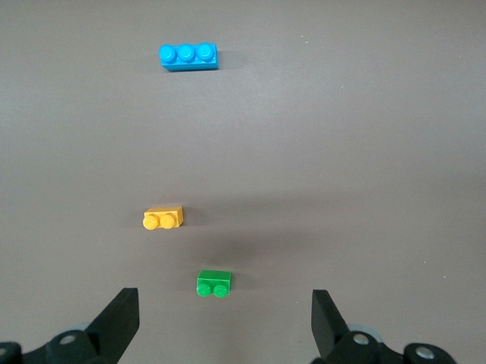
Prompt: Can you tell me whether the blue three-stud brick seen at 184,57 is within 70 centimetres of the gripper's fingertips in a straight line?
Response: yes

Prompt: The whole yellow block seen at 157,218 left or right of gripper?
Response: left

Prompt: The blue three-stud brick seen at 184,57 won't move. To reach it, does the green two-stud brick seen at 215,282 go up or down in the image?
Response: up

Prompt: In the picture, does the green two-stud brick seen at 215,282 sit to the left or to the right of the jaws of the gripper?
Response: left

